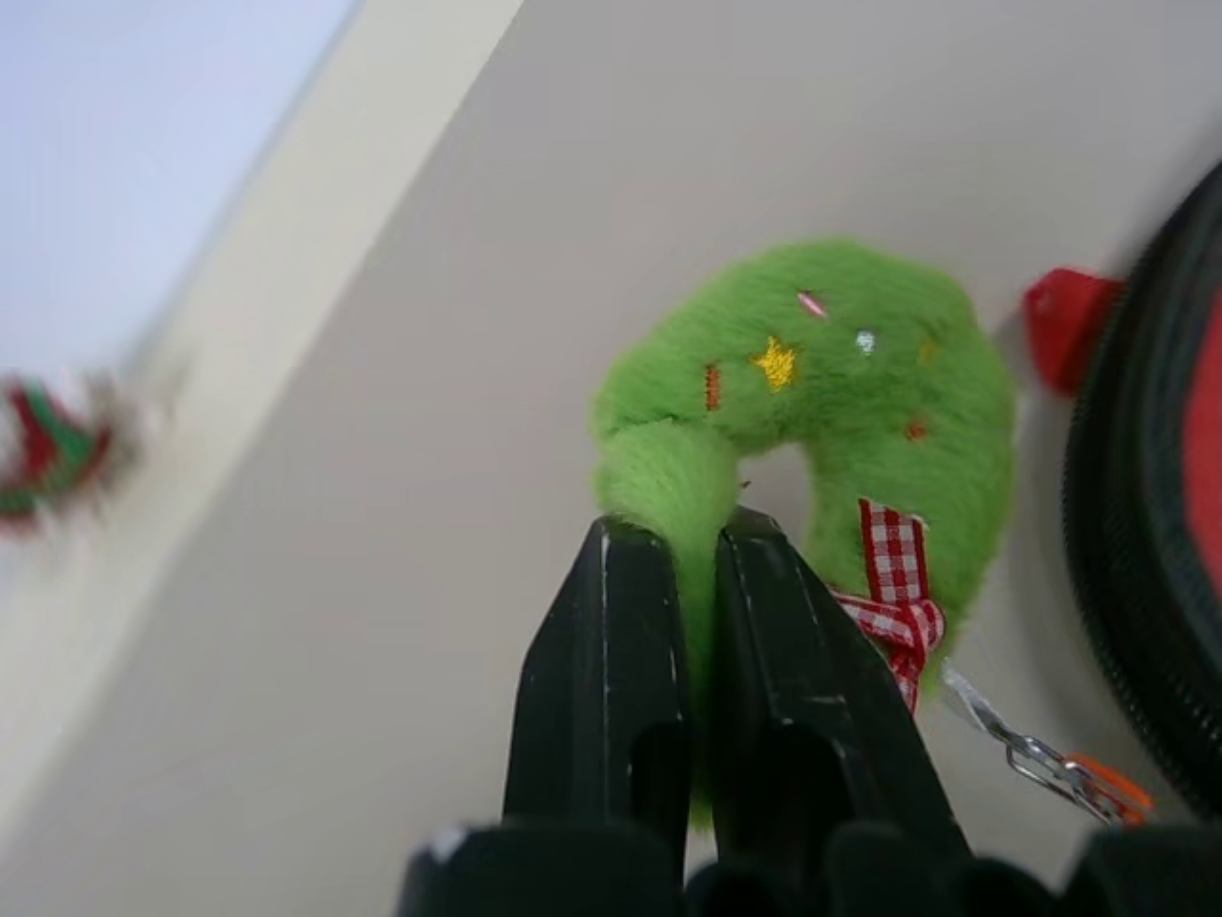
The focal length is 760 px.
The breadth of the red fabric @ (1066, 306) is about 1.7 cm.
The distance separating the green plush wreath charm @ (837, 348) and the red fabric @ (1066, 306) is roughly 8.1 cm.
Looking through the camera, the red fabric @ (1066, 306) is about 15.2 cm away.
